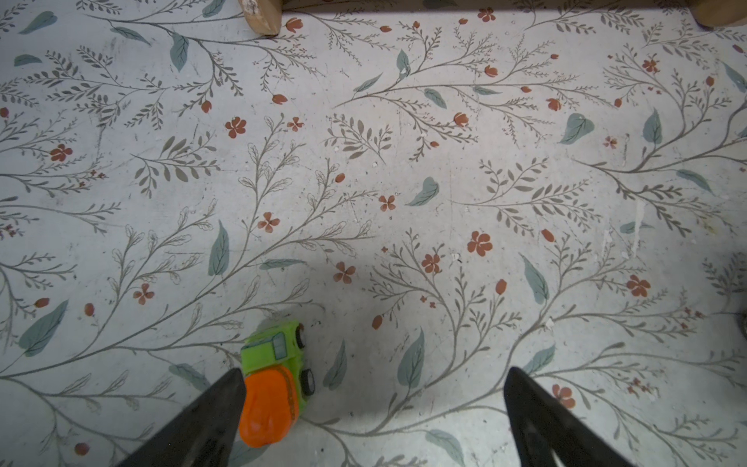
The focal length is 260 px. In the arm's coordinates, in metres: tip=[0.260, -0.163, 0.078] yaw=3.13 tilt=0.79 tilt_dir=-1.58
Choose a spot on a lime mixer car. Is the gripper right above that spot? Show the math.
Lime mixer car: pixel (278, 381)
Spot straight below the gripper: (371, 362)
Error right in the image ≈ -0.045 m
Error up in the image ≈ -0.005 m
Image right, in the arm's axes = (cos(yaw), sin(yaw)) = (cos(3.13), sin(3.13)) = (-1.000, 0.012)
Image up, in the arm's axes = (-sin(yaw), cos(yaw)) = (-0.012, -1.000)
Move = error right × image right + error up × image up = -0.045 × (-1.000, 0.012) + (-0.005) × (-0.012, -1.000) = (0.045, 0.004) m
Goal = tip + move = (0.260, -0.163) + (0.045, 0.004) = (0.305, -0.159) m
Distance to move = √(0.045² + 0.004²) = 0.045 m
Lined up (within 0.02 m)? 0.045 ≥ 0.02, so no
